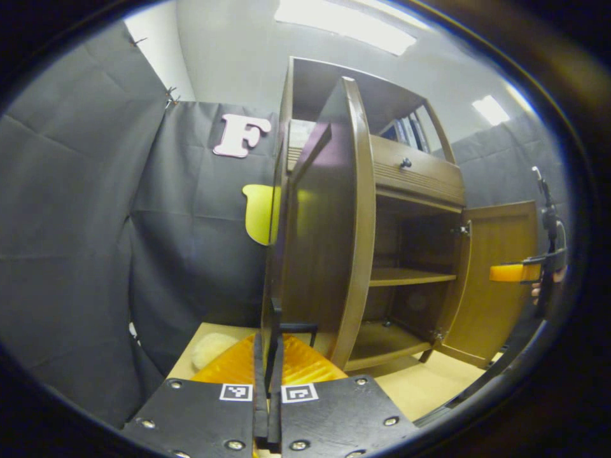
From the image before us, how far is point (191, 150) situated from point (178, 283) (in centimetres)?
39.5

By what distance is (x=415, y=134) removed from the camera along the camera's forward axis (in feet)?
0.99

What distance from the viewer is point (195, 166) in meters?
0.44

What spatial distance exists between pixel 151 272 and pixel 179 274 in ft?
0.26

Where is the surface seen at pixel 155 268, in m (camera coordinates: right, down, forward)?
(-0.360, 0.111, 0.389)

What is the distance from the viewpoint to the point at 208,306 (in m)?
0.43

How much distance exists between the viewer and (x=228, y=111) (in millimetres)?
473

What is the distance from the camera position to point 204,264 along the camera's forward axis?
43.6 centimetres

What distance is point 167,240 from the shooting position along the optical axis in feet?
1.33

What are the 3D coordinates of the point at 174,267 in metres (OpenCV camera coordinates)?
(-0.311, 0.107, 0.408)

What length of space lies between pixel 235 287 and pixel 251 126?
498mm

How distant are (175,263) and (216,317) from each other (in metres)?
0.19

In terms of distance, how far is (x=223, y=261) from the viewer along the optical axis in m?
0.45

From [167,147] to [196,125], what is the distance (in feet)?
0.36

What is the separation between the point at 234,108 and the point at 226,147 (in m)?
0.17

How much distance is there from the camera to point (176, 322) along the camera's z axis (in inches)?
15.48

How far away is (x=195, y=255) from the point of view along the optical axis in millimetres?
429

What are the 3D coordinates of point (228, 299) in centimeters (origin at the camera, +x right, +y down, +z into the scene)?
(-18.5, 20.0, 45.0)
